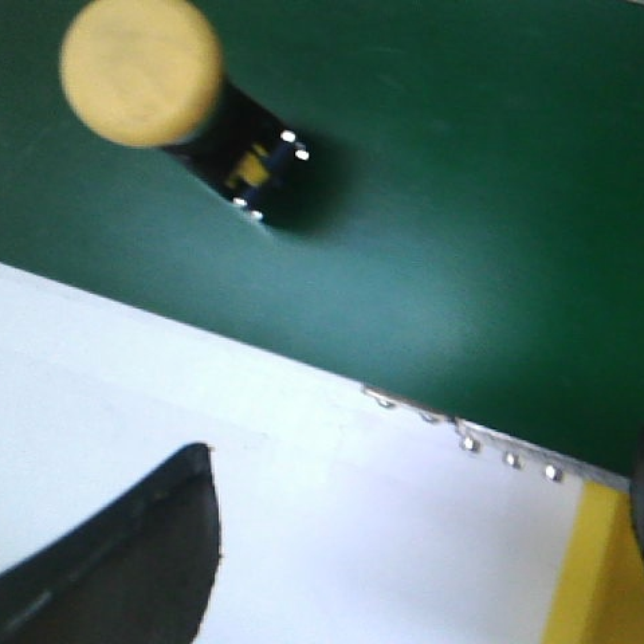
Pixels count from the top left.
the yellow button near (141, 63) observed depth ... 0.138 m
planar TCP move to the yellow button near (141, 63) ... Left 0.061 m / up 0.069 m
